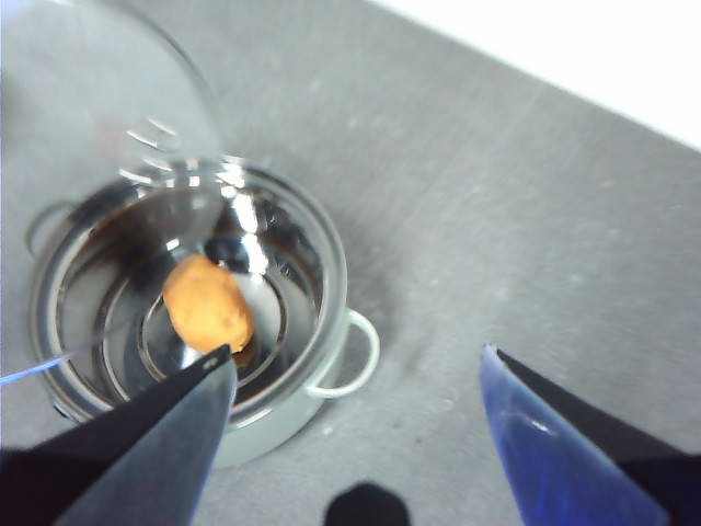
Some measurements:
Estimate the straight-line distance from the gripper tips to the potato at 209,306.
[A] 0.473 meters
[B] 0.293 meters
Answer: B
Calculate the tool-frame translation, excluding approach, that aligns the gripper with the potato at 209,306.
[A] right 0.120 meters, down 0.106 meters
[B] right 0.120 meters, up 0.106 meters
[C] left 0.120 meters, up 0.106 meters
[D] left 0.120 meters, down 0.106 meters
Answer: D
